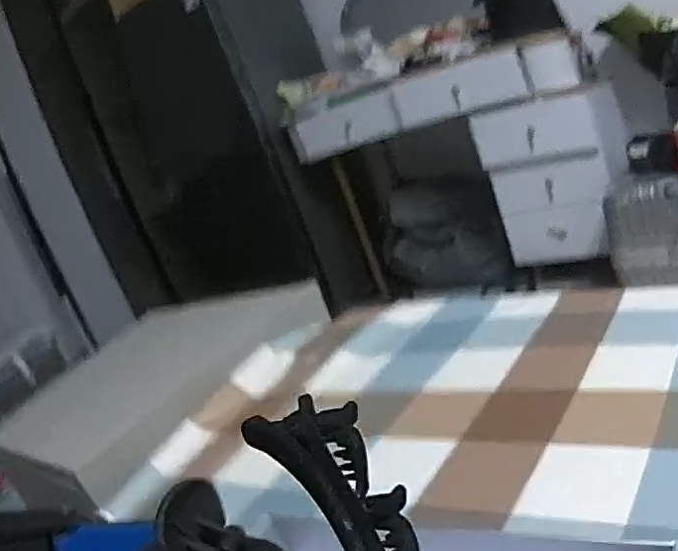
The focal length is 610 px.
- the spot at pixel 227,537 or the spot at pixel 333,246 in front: The spot at pixel 227,537.
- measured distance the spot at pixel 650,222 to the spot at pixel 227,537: 4.3 feet.
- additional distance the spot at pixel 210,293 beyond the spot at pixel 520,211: 2.9 feet.
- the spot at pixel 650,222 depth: 4.1 feet.
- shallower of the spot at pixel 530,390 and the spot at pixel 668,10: The spot at pixel 530,390.
